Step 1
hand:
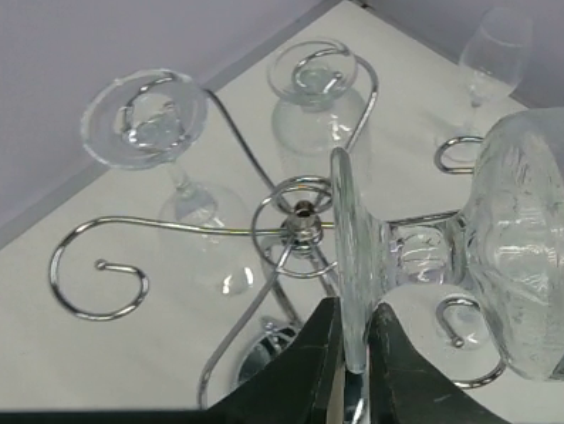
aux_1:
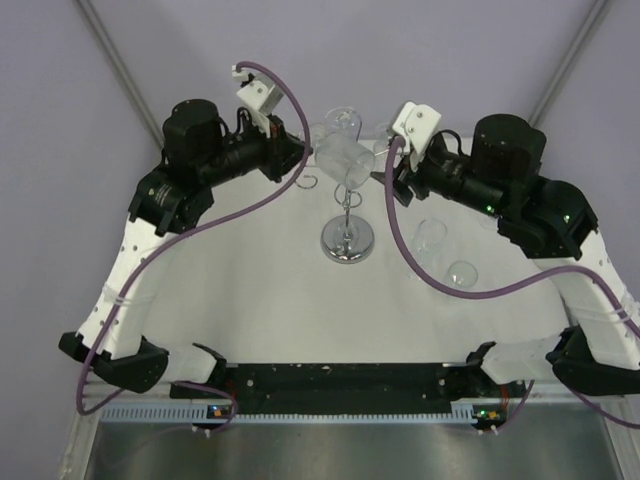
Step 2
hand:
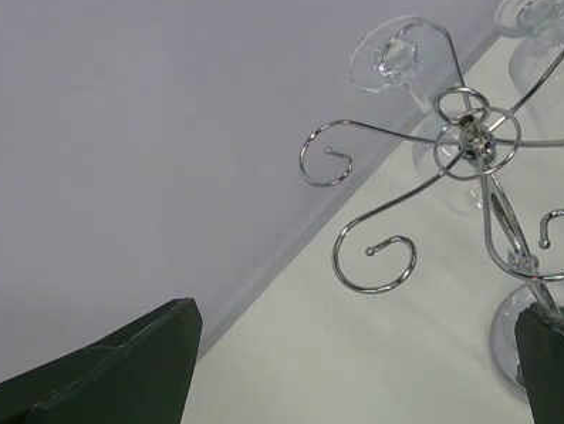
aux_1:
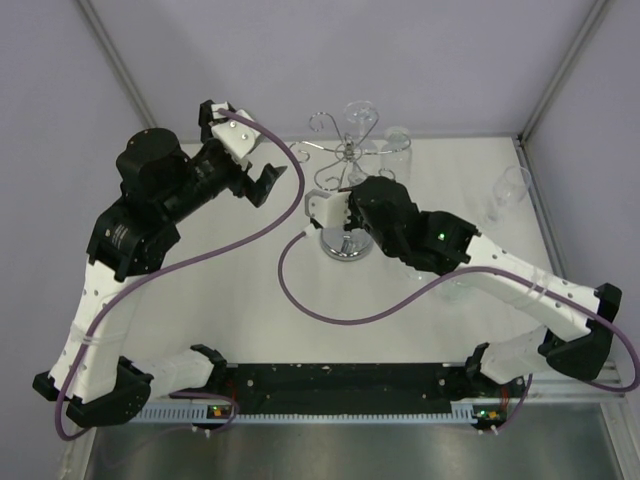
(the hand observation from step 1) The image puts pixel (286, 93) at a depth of 35.9 centimetres.
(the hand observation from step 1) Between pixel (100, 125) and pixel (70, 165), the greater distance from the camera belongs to pixel (70, 165).
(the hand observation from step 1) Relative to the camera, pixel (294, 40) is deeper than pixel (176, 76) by 53.5 centimetres.
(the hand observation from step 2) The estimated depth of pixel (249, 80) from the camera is 68.2 centimetres.
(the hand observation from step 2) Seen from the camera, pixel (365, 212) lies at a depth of 77.9 centimetres.
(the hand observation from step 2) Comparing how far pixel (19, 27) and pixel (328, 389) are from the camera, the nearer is pixel (19, 27).
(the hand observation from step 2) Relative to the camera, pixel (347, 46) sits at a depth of 73.7 centimetres.
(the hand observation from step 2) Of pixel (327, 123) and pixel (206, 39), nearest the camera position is pixel (206, 39).
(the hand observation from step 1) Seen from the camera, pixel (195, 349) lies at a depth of 59.9 centimetres.
